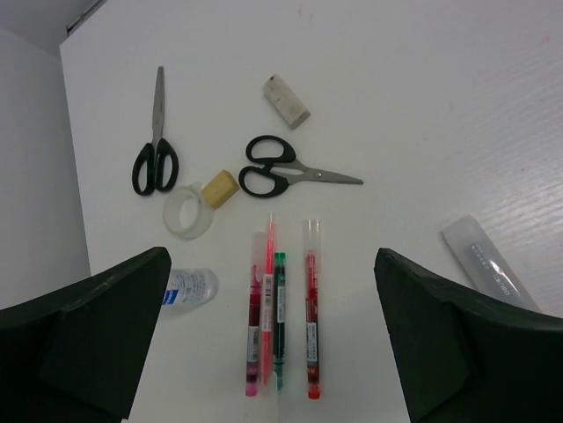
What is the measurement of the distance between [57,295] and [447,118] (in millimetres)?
263

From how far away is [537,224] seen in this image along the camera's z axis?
22.0 centimetres

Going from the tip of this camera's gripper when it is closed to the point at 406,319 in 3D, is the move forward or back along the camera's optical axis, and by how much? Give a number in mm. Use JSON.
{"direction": "back", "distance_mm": 39}

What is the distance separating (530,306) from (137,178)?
0.38m

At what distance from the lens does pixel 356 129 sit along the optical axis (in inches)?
11.26

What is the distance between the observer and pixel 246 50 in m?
0.35

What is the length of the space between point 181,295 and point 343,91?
8.72 inches

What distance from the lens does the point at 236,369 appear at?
0.993ft

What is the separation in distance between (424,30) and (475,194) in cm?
13.9

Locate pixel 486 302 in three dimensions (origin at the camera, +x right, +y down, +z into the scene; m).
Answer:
(0.050, 0.021, 0.085)

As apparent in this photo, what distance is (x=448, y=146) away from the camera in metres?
0.25

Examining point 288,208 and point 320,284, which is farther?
point 288,208

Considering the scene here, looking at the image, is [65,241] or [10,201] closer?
[10,201]

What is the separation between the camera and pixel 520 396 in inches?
2.42

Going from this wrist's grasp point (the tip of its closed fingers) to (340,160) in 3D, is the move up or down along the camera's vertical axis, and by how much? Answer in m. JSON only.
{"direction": "up", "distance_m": 0.063}

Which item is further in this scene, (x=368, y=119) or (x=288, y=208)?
(x=288, y=208)

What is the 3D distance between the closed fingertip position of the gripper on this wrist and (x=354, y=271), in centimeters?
13.7

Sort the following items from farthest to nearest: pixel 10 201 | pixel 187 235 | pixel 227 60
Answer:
pixel 10 201 > pixel 227 60 > pixel 187 235

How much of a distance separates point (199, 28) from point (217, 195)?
20.8cm

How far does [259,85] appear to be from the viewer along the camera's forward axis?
1.111 ft

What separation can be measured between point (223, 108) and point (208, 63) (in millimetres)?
63

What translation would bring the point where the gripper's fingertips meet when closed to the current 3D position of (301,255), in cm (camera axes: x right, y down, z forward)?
(2.1, 1.6, 14.2)

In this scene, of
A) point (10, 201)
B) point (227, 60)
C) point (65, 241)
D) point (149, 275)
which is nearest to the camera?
point (149, 275)

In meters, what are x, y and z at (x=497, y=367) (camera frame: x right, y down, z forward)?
(0.040, 0.028, 0.064)

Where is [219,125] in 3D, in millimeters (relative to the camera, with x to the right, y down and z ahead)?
(-66, -93, 354)

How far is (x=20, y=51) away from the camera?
56.4 cm

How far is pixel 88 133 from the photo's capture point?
456 millimetres
